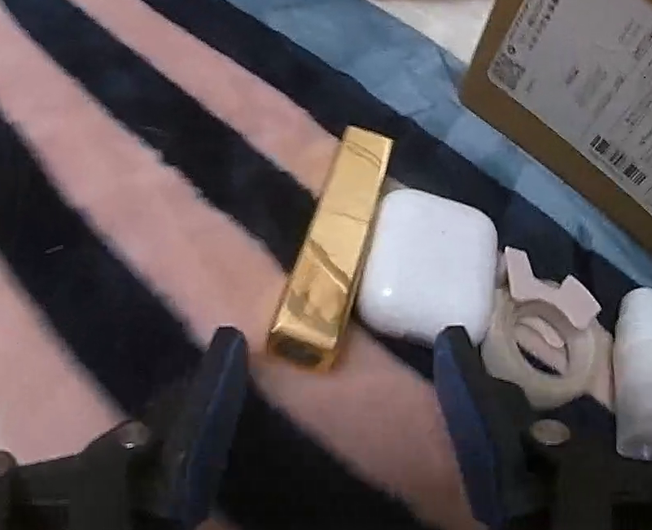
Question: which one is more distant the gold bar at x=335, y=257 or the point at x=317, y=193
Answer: That's the point at x=317, y=193.

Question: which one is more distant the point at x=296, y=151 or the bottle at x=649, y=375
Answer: That's the point at x=296, y=151.

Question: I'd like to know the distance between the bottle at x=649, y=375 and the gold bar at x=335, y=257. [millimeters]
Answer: I get 110 millimeters.

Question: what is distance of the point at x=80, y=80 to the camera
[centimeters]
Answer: Somewhere near 18.0 centimeters.

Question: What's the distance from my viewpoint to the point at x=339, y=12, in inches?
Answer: The point at x=339, y=12 sits about 9.5 inches away.

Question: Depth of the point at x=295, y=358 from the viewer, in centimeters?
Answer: Its depth is about 13.5 centimeters.

